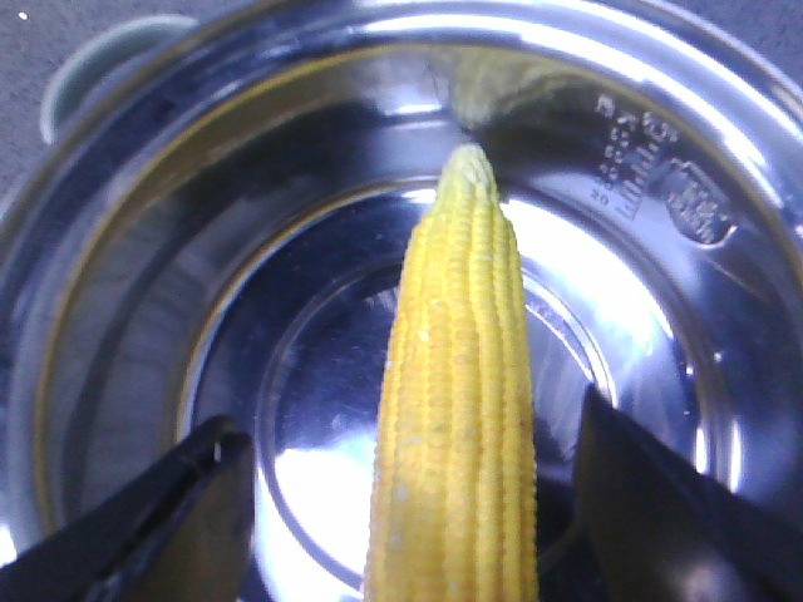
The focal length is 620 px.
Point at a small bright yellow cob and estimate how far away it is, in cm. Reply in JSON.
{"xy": [453, 501], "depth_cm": 13.2}
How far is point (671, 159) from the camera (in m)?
0.18
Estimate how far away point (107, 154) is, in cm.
18.1
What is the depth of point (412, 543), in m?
0.13
